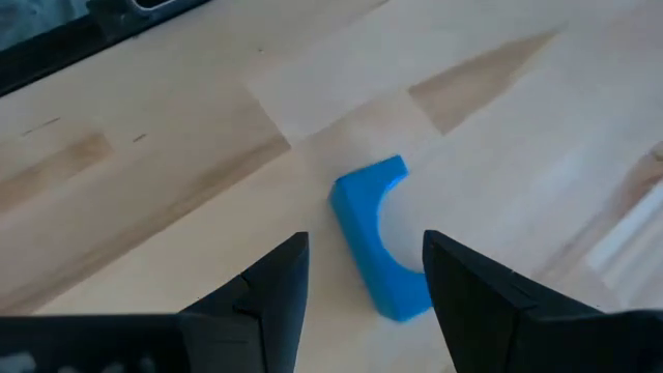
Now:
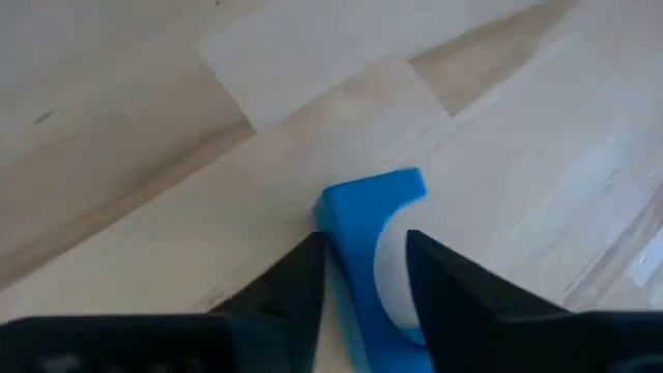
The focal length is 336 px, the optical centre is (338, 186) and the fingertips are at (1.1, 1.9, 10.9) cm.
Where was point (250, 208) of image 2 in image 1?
[284, 199]
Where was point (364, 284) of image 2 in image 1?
[372, 240]
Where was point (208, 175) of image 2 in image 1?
[255, 178]
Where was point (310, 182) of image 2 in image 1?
[328, 179]
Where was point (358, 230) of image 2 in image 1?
[363, 205]
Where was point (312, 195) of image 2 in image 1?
[328, 185]
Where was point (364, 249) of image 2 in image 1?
[369, 218]
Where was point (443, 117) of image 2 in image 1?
[435, 134]
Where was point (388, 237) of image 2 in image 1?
[386, 209]
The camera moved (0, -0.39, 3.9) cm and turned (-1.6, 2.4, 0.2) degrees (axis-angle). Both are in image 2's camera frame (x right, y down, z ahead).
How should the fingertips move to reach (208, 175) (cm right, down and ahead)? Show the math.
Match in image 1: (255, 178)
Lens distortion: small
Corrected for the turn = (255, 178) rotated by (1.6, -2.4, -0.2) degrees = (240, 169)
Disparity in x = 240 - 208 = 32 px
Pixels from centre = 240 - 338 = -98 px
Depth = (focal length × move right - pixels from centre × move ahead) / disparity = (336 × 0 - (-98) × 3.9) / 32 = (0 - (-382.2)) / 32 = 382.2 / 32 = 11.9 cm
Right of the camera = (x - centre x) × depth / focal length = (208 - 338) × 11.9 / 336 = -4.6 cm
Down from the camera = (y - centre y) × depth / focal length = (175 - 186) × 11.9 / 336 = -0.4 cm
From the fingertips = (right, down, depth) - fingertips = (-4.6, -0.4, 11.9) - (1.1, 1.9, 10.9) = (-5.7, -2.3, 1.0) cm
Between the fingers? no
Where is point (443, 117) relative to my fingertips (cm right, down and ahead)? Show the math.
Match in image 1: (435, 134)
Lens distortion: small
Corrected for the turn = (435, 134) rotated by (1.6, -2.4, -0.2) degrees = (420, 125)
Disparity in x = 420 - 443 = -23 px
Pixels from centre = 420 - 338 = 82 px
Depth = (focal length × move right - pixels from centre × move ahead) / disparity = (336 × 0 - 82 × 3.9) / (-23) = (0 - 319.8) / (-23) = -319.8 / (-23) = 13.9 cm
Right of the camera = (x - centre x) × depth / focal length = (443 - 338) × 13.9 / 336 = 4.3 cm
Down from the camera = (y - centre y) × depth / focal length = (117 - 186) × 13.9 / 336 = -2.9 cm
From the fingertips = (right, down, depth) - fingertips = (4.3, -2.9, 13.9) - (1.1, 1.9, 10.9) = (3.2, -4.8, 3.0) cm
Between the fingers? no
